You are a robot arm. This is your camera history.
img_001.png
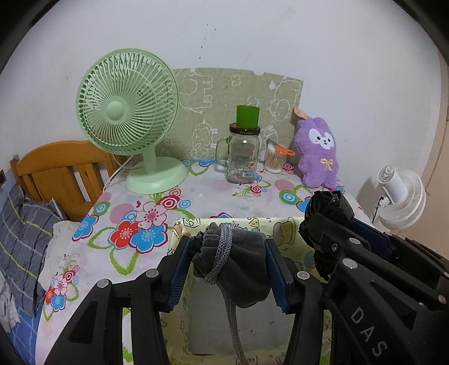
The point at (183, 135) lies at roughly 492 mm from the camera.
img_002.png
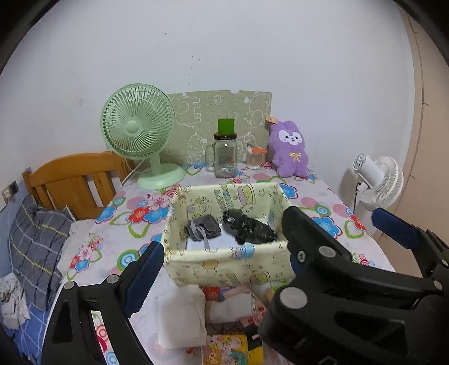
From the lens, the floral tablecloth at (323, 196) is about 457 mm away.
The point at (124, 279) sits 67 mm from the camera.
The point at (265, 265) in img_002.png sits 215 mm from the camera.
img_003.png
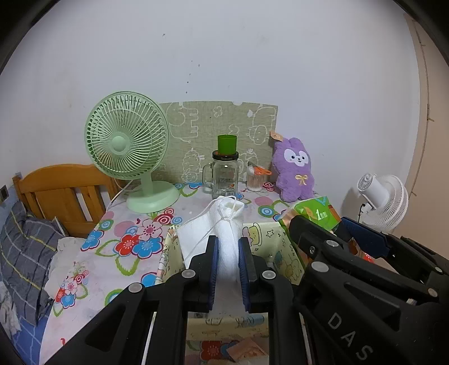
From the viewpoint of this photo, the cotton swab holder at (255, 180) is 547 mm away.
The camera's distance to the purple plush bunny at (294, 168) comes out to 500 mm.
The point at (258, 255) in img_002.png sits 200 mm from the camera.
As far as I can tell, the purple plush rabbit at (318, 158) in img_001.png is 410 mm from the camera.
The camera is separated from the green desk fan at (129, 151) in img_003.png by 322 mm.
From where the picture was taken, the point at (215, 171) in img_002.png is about 552 mm away.
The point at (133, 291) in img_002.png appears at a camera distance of 65 mm.
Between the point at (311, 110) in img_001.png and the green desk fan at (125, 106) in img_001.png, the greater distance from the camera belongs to the point at (311, 110) in img_001.png.
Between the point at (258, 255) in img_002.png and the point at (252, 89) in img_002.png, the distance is 575 mm.
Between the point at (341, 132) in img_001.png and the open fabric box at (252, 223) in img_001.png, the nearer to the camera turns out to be the open fabric box at (252, 223) in img_001.png.
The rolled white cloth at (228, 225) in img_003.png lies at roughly 127 mm from the camera.
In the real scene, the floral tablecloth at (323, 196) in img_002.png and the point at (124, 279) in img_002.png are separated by 517 mm, point to point.
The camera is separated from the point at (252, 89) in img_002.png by 538 mm.
